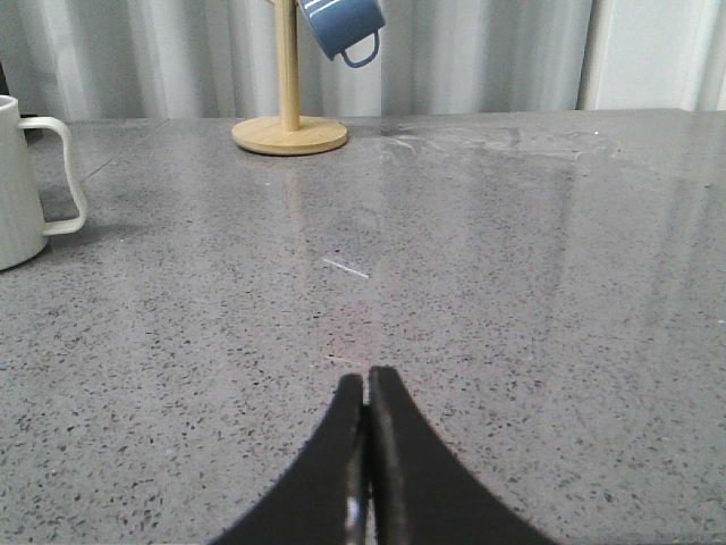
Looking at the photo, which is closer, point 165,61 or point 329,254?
point 329,254

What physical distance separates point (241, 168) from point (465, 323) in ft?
1.05

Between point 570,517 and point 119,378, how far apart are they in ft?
0.64

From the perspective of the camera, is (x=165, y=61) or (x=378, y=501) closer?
(x=378, y=501)

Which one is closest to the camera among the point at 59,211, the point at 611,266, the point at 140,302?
the point at 140,302

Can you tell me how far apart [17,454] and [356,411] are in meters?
0.18

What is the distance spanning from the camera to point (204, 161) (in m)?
0.56

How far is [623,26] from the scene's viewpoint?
70.4 centimetres

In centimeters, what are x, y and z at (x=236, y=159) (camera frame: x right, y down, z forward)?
(-12.4, -10.0, 56.3)

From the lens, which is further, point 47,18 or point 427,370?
point 47,18

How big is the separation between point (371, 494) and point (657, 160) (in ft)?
1.83

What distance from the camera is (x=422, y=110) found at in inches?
31.79

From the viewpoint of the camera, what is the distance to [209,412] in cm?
23.5

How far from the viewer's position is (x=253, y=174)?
1.711 ft

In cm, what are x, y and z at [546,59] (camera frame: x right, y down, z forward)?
(24.8, -26.5, 74.8)

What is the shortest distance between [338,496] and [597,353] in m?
0.23

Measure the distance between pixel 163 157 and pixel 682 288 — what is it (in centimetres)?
47.4

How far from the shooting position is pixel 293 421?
0.23 m

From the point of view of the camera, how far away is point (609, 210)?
43.5 centimetres

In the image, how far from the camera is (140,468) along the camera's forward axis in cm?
20.9

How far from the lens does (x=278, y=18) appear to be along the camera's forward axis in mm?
564

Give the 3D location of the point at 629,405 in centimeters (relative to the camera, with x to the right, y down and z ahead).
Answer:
(11.4, 6.2, 23.8)

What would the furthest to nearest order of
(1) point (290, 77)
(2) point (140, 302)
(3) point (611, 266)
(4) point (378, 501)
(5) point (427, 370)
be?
1. (1) point (290, 77)
2. (3) point (611, 266)
3. (2) point (140, 302)
4. (5) point (427, 370)
5. (4) point (378, 501)
